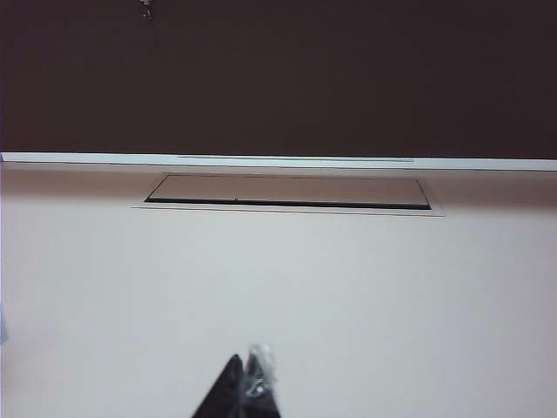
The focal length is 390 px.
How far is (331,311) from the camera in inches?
13.06

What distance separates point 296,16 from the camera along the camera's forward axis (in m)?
0.511

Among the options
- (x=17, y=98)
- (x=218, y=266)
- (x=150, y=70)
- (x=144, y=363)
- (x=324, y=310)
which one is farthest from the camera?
(x=17, y=98)

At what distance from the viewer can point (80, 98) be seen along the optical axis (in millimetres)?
590

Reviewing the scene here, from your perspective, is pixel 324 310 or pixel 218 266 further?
pixel 218 266

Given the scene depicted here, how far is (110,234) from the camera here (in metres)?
0.451

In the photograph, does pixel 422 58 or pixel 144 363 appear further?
pixel 422 58

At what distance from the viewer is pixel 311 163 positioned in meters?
0.610

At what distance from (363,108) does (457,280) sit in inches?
11.41

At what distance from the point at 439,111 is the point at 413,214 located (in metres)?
0.172

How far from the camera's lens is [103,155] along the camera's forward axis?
2.103ft

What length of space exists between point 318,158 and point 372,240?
213 mm

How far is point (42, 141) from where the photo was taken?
0.630 meters

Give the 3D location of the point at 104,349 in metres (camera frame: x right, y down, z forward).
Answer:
(-0.135, 0.107, 0.300)

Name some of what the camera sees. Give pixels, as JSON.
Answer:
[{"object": "rectangular cable hatch", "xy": [289, 191]}]

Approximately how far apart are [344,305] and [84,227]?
318 millimetres

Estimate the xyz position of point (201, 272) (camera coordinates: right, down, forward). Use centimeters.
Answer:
(-8.0, 6.3, 38.5)

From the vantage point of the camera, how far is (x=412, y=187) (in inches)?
21.32
